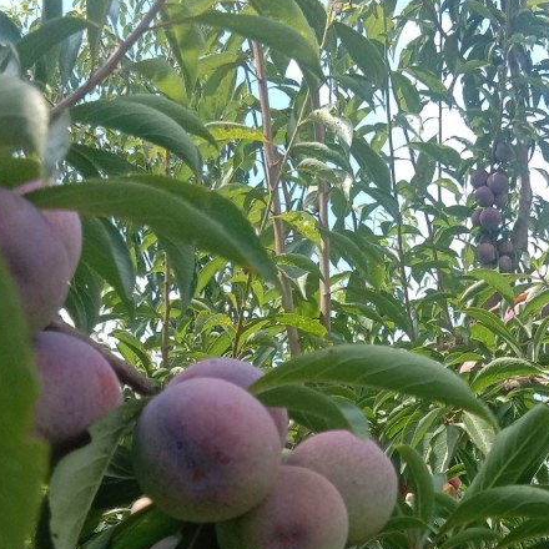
Depth reading at the green unripe plum @ (206, 451), in mm? Number only. 410
What is the depth value of the green leaf @ (169, 215), in mm? Number only. 394
I'm checking: point (8, 392) further than 500 millimetres from the camera? No
Say the depth of the cluster of plum @ (282, 530). Report lengths in mm. Number only. 432
Next, the distance between the green leaf @ (169, 215) and the green unripe plum @ (206, 451). Report lengths in mm. Number only. 73
Let me know the depth of point (49, 256). Report lengths in mm. Number only. 382
